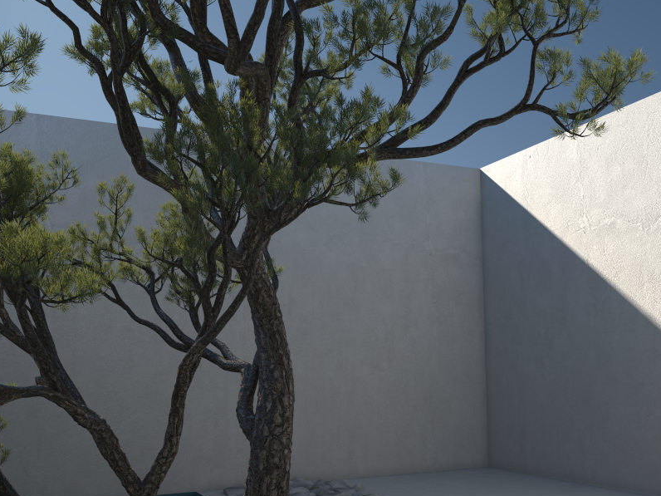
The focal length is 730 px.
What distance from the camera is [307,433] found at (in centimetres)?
583

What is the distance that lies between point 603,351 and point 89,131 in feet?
13.5

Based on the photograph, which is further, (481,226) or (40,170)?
(481,226)

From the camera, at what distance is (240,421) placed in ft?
8.90

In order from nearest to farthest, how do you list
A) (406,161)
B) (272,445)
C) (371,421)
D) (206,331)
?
(206,331)
(272,445)
(371,421)
(406,161)

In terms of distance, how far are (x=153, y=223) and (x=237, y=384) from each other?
1.38 m

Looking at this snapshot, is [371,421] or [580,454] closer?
[580,454]

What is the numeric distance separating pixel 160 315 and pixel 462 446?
13.4 ft

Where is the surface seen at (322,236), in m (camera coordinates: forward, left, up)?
(6.17, 0.07, 0.09)

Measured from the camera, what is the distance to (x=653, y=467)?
192 inches

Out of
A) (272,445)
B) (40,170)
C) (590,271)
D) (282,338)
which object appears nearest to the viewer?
(272,445)

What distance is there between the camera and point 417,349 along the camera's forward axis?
20.9 feet

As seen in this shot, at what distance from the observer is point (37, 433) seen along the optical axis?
5.01m

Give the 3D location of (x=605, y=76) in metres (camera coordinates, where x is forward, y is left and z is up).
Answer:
(2.20, -0.80, 0.50)

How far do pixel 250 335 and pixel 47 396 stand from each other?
3.70m

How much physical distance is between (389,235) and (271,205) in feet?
11.0

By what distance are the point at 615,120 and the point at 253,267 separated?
414 centimetres

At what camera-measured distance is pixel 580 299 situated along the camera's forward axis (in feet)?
18.5

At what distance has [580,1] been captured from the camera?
2272 millimetres

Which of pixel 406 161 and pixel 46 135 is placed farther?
pixel 406 161

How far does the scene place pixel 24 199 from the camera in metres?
2.84

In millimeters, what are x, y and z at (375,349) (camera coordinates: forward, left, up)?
(6210, -386, -862)

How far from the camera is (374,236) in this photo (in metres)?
6.38
